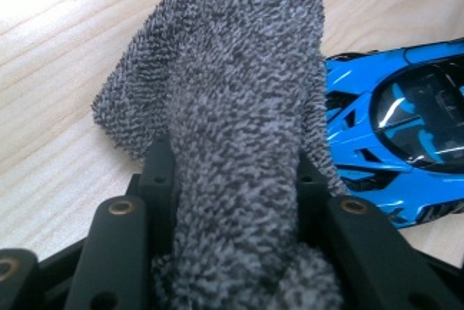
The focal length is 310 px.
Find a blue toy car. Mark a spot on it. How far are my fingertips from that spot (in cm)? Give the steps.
Where the fingertips would meet: pixel (217, 158), depth: about 11.4 cm
Blue toy car: pixel (410, 95), depth: about 11.5 cm
Ahead = object depth - fingertip depth = 11.5 - 11.4 = 0.1 cm
Right of the fingertips: about 7.2 cm
Down from the fingertips: about -2.3 cm
Straight-line distance = sqrt(ahead^2 + right^2 + down^2) = sqrt(0.1^2 + 7.2^2 + (-2.3)^2) = 7.6 cm
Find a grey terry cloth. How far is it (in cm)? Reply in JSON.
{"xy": [216, 81], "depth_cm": 7.4}
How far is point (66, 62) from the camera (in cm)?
13.2
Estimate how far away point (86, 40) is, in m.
0.138
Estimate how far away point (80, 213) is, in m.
0.110
